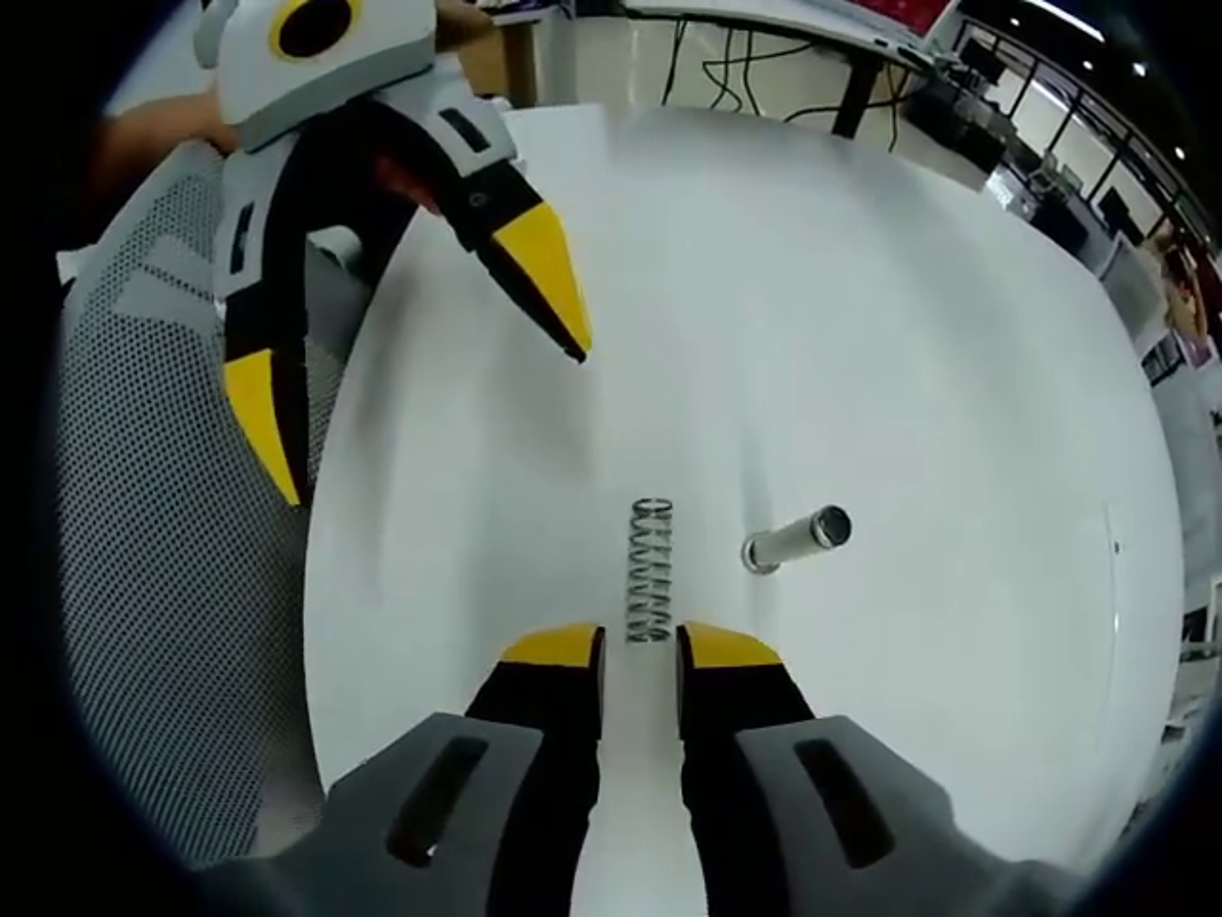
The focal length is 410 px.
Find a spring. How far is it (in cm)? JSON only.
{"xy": [652, 568], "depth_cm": 14.2}
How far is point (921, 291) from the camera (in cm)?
20.9
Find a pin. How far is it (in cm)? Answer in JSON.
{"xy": [800, 539], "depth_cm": 9.9}
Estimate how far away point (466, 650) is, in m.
0.13
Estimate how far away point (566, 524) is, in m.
0.15
